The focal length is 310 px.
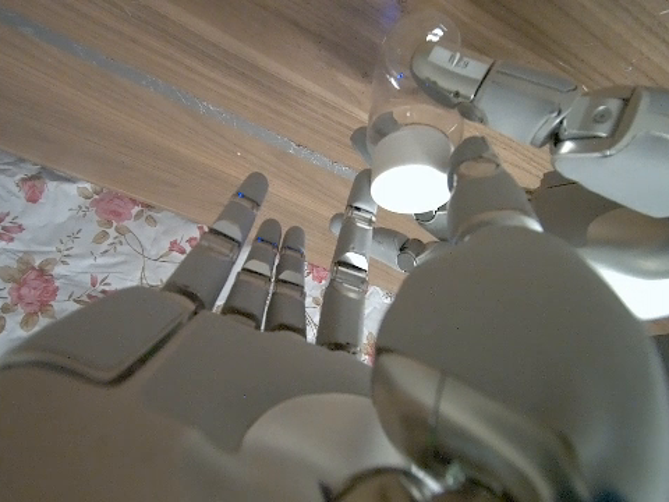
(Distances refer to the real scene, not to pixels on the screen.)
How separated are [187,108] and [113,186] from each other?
24.2cm

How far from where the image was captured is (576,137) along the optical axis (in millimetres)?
139

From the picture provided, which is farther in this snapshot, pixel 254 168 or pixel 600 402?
pixel 254 168

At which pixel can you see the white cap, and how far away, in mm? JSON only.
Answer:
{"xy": [411, 166], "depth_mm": 140}

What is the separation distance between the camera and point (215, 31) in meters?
0.25

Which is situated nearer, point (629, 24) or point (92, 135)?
point (629, 24)

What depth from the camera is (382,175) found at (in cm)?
14.7

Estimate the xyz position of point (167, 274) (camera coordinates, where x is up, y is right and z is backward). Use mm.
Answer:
(-35, -273, -491)

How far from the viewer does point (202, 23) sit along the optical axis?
0.814 ft

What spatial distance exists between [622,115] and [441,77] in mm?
72

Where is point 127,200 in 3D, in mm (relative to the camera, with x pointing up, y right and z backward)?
(77, -341, -494)

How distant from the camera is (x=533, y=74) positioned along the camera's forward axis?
14.0 centimetres

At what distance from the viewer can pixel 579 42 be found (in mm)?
232

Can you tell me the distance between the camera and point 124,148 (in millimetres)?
387

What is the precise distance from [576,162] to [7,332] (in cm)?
60.9

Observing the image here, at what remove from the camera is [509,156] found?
1.067 ft

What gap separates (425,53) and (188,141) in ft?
1.00

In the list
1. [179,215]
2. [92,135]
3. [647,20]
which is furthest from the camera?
[179,215]
